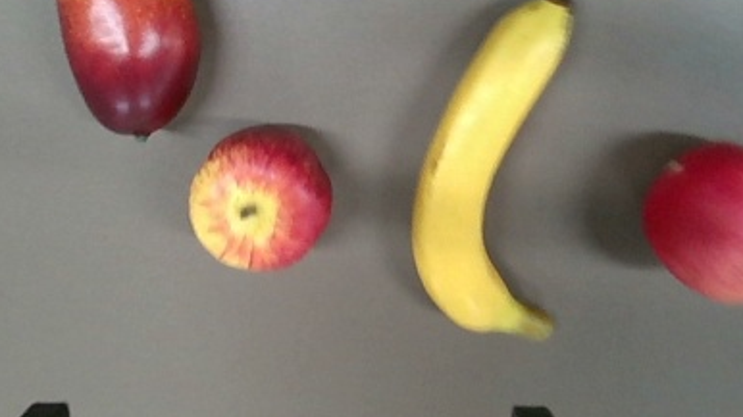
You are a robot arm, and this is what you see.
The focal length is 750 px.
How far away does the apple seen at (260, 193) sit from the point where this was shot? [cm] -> 36.2 centimetres
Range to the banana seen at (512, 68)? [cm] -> 36.2 centimetres
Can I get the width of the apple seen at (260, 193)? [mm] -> 70 millimetres
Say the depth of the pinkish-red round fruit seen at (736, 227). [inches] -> 13.5 inches
